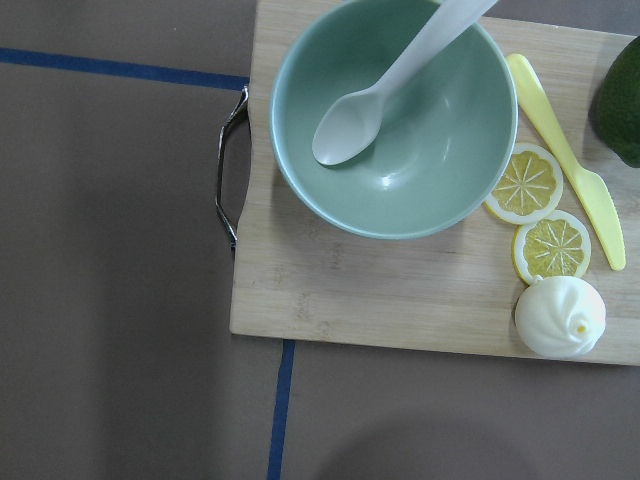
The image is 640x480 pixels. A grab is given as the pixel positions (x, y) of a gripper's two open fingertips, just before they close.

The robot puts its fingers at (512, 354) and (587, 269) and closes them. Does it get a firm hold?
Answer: Yes

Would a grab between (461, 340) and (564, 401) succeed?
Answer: No

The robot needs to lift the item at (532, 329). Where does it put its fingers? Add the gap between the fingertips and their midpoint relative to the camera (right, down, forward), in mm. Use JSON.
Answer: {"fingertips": [[530, 365], [572, 261]], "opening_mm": 80, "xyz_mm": [163, 53, 328]}

